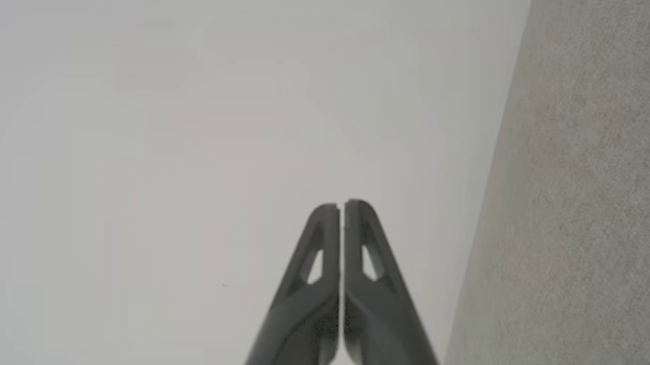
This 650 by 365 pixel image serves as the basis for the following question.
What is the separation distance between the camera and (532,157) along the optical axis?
0.341 metres

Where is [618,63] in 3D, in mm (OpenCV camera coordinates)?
(144, -58, 236)

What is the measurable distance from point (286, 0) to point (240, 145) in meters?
0.171

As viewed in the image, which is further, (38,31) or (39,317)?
(39,317)

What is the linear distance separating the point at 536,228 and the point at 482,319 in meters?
0.162

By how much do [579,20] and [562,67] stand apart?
31mm

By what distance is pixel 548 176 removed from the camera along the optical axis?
0.315 meters

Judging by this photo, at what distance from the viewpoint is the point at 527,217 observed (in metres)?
0.351

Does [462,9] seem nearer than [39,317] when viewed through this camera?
Yes

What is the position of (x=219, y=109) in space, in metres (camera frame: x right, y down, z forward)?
(-0.117, -0.082, 0.549)

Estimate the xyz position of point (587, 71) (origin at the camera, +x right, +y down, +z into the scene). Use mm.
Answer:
(144, -60, 265)

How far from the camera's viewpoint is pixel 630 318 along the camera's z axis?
0.746 ft

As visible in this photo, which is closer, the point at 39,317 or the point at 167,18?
the point at 167,18

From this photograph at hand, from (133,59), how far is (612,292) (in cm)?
47.6

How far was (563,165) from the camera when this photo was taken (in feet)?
0.955

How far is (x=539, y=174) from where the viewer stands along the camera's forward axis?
1.079ft

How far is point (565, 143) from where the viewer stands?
11.36 inches

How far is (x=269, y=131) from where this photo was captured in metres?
0.562

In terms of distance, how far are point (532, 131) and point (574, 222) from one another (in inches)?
3.40

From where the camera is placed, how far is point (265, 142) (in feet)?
1.862

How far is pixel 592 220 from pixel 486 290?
0.205 m
